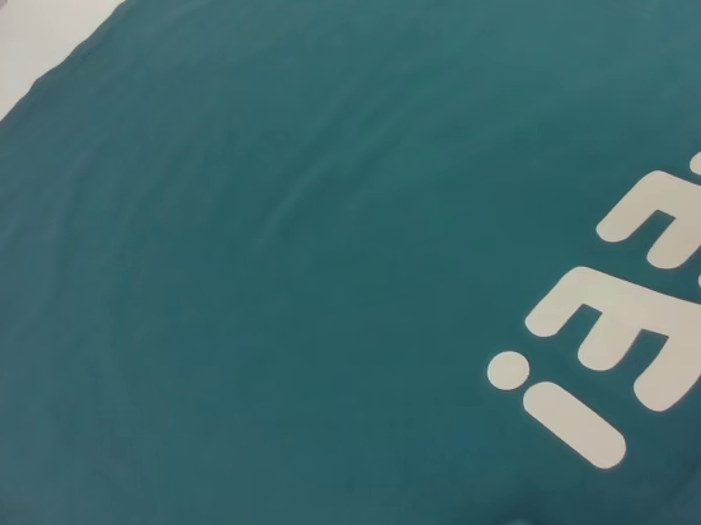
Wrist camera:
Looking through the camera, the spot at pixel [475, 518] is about 22.4 centimeters away.
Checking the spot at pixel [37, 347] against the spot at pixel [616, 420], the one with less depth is the spot at pixel [616, 420].
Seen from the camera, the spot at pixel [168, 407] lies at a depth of 31.0 centimeters.
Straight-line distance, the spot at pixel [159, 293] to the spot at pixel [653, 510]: 23.2 centimeters.
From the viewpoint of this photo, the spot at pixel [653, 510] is 20.3 centimeters away.
